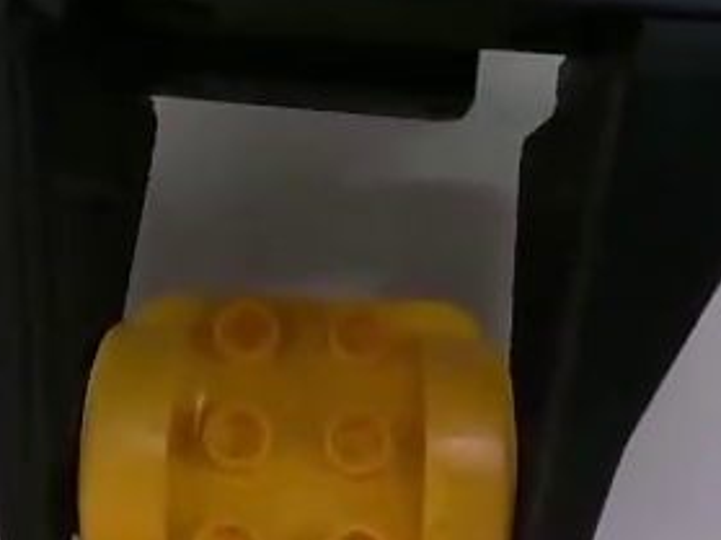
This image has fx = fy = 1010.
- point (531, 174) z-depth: 5.5 in
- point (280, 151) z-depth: 7.3 in
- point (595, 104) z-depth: 4.2 in
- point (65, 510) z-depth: 5.0 in
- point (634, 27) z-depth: 3.9 in
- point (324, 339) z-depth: 5.3 in
